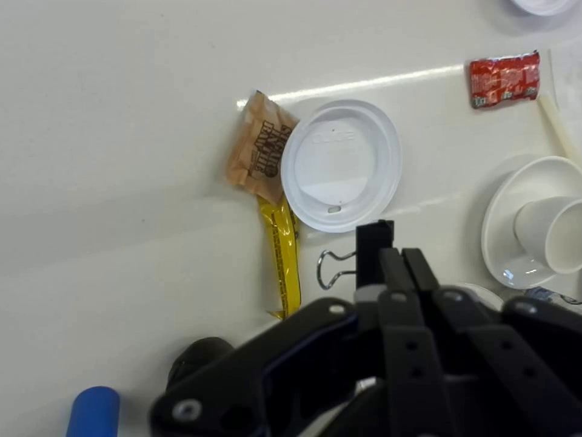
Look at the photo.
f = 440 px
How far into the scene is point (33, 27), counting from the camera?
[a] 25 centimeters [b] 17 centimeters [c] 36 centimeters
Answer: a
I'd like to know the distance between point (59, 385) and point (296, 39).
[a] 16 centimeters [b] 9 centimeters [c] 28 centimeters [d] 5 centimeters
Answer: c
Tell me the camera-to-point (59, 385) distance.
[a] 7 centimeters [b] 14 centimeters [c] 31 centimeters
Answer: c
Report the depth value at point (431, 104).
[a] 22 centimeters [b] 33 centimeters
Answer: b
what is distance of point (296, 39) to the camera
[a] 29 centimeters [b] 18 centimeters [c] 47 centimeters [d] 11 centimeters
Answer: a
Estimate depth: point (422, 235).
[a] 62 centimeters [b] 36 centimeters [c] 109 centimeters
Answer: b
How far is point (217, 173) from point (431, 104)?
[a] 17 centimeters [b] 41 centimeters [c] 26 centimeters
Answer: a
